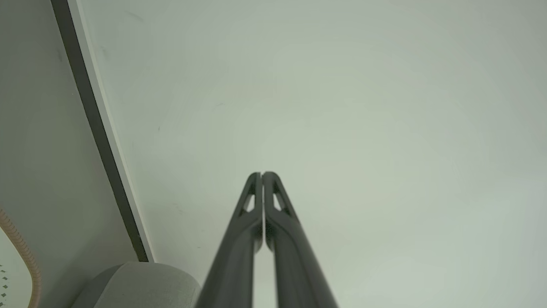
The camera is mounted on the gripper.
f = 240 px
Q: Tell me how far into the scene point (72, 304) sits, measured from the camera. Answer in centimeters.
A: About 55.6 centimeters.
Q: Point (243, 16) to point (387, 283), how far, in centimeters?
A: They're about 106.6 centimeters apart.
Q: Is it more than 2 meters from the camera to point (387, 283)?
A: Nope
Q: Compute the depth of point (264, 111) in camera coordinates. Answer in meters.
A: The depth is 0.629 meters.
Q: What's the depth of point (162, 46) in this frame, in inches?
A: It's 21.6 inches away.
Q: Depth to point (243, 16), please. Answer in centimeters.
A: Close to 52.8 centimeters.
